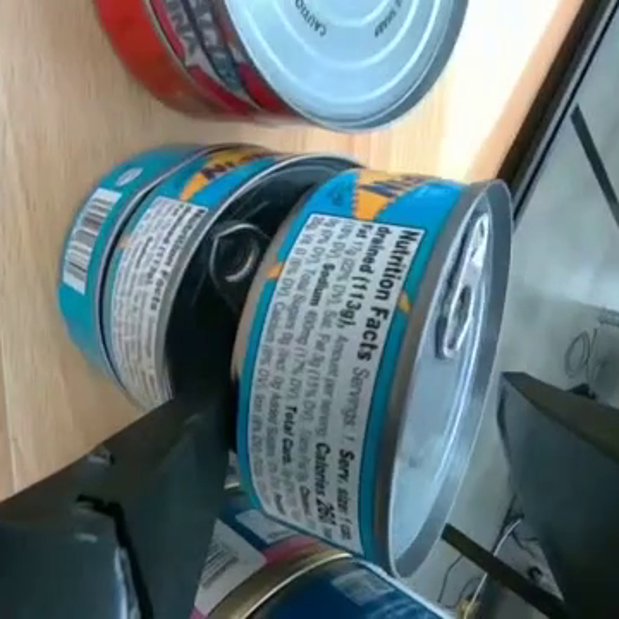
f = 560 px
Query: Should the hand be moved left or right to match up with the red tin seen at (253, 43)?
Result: Left
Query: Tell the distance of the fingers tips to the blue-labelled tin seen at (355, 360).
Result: 2.1 centimetres
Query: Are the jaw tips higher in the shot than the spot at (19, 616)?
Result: Yes
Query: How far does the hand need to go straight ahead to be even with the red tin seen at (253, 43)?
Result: 3.5 centimetres
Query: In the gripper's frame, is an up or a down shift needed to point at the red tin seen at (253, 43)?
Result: Up
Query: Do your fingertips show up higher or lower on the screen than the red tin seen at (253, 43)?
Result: Lower
